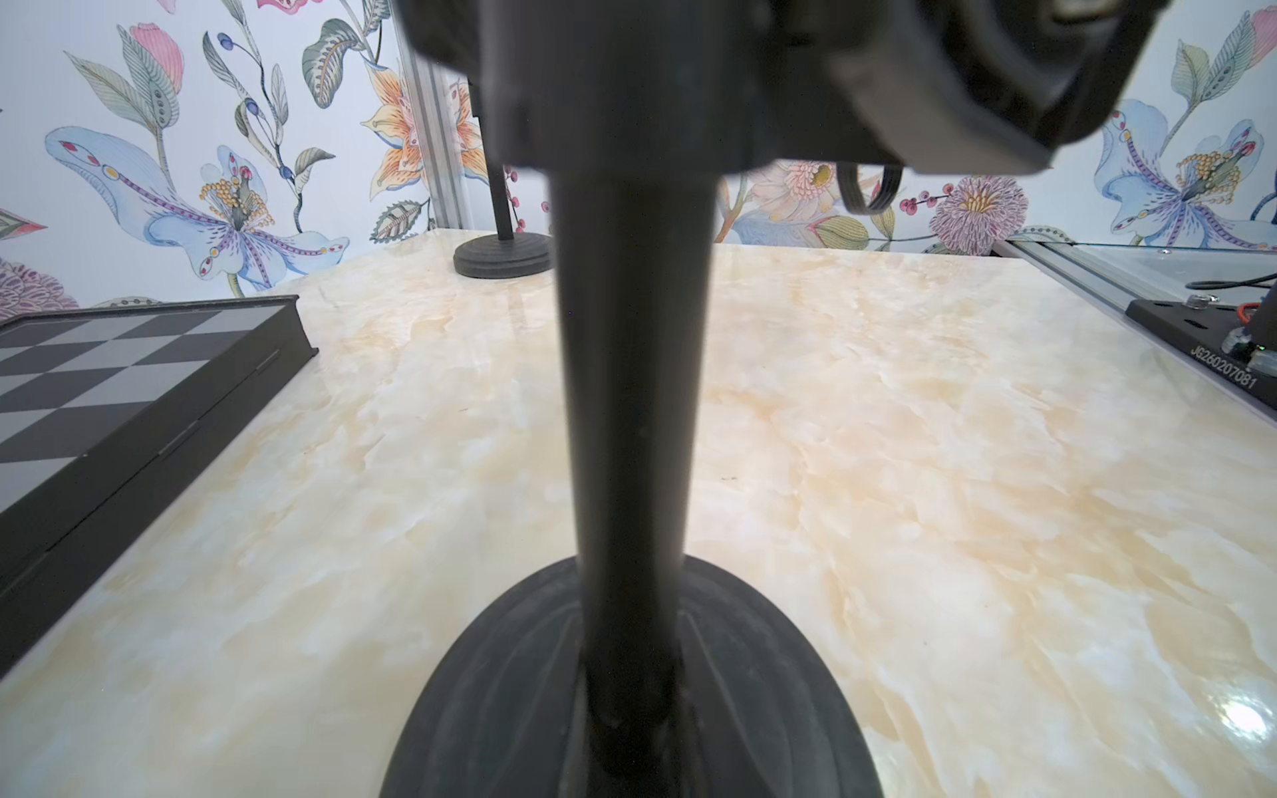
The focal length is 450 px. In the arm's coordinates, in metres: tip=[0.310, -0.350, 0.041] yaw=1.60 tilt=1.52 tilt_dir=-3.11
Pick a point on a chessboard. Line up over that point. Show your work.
Chessboard: pixel (130, 389)
Spot straight below the gripper: (636, 749)
Gap right in the picture ≈ -0.222 m
Gap up in the picture ≈ 0.115 m
Picture right, in the arm's axes = (cos(yaw), sin(yaw)) = (cos(1.60), sin(1.60)) = (-0.029, 1.000)
Picture up, in the arm's axes = (-sin(yaw), cos(yaw)) = (-1.000, -0.029)
Move = gap right × picture right + gap up × picture up = -0.222 × (-0.029, 1.000) + 0.115 × (-1.000, -0.029) = (-0.109, -0.225) m
Target = tip + move = (0.310, -0.350) + (-0.109, -0.225) = (0.201, -0.575) m
Distance to move = √((-0.109)² + (-0.225)²) = 0.250 m
Lined up already (within 0.02 m)? 0.250 ≥ 0.02, so no
